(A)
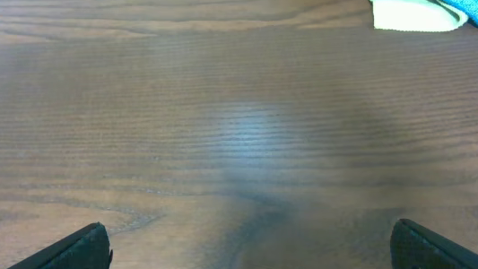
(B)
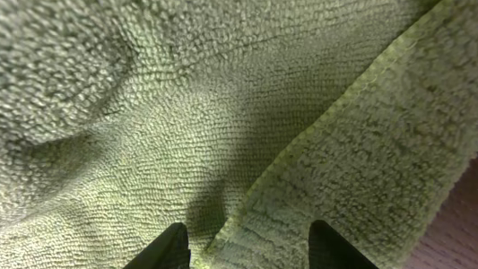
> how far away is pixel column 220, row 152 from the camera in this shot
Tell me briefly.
Roughly 88 mm.
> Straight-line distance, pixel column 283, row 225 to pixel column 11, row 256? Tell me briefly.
I get 97 mm.
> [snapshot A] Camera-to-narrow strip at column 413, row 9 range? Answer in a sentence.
The camera is 272 mm from the narrow strip at column 413, row 9.
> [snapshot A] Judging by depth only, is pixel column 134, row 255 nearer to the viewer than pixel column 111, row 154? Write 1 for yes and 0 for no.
1
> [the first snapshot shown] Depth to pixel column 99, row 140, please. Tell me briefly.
I'd say 227 mm.
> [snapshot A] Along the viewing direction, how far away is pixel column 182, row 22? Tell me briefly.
Maybe 296 mm.
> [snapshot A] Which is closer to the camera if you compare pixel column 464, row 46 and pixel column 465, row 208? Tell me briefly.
Pixel column 465, row 208 is the nearer one.
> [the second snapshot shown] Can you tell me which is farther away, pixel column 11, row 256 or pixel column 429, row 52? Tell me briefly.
My answer is pixel column 11, row 256.
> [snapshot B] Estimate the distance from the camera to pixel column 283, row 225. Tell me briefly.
About 93 mm from the camera.
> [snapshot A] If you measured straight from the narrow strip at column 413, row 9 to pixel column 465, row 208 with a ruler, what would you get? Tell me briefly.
Close to 191 mm.
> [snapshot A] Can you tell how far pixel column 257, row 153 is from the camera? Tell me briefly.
It's 212 mm away.
